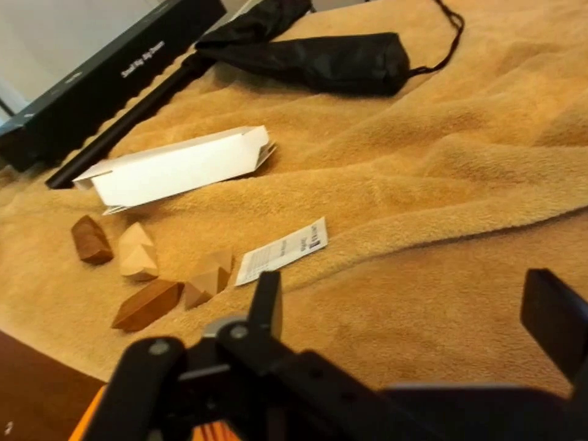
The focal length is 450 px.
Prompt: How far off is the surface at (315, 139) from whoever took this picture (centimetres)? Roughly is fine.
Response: 49 cm

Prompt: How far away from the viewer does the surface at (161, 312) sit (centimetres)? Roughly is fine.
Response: 39 cm

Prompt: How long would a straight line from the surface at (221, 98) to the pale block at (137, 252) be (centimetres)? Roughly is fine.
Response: 28 cm

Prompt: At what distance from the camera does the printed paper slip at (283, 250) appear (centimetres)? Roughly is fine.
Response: 37 cm

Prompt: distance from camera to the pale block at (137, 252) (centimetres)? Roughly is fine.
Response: 43 cm

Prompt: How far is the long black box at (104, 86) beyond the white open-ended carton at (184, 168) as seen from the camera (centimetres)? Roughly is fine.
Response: 26 cm

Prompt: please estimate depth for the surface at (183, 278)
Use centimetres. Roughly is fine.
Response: 41 cm

